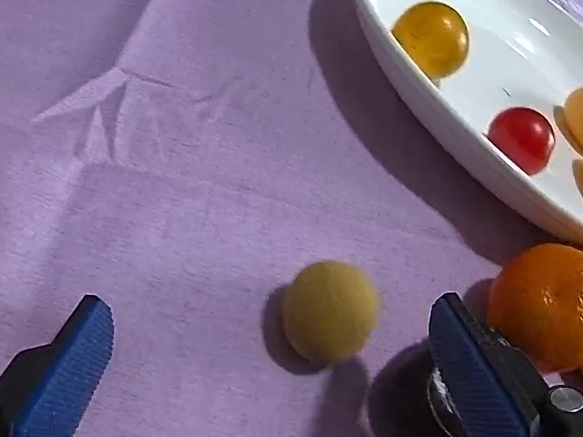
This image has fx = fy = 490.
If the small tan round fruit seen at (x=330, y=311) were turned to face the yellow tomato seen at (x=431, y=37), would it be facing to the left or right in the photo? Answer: right
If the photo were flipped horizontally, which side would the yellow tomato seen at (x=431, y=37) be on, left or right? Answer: left
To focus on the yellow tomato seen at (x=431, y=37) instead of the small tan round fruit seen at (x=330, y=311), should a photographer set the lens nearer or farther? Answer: farther
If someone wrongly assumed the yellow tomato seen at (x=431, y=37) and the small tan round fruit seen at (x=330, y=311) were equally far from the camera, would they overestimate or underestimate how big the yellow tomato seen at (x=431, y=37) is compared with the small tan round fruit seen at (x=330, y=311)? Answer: underestimate
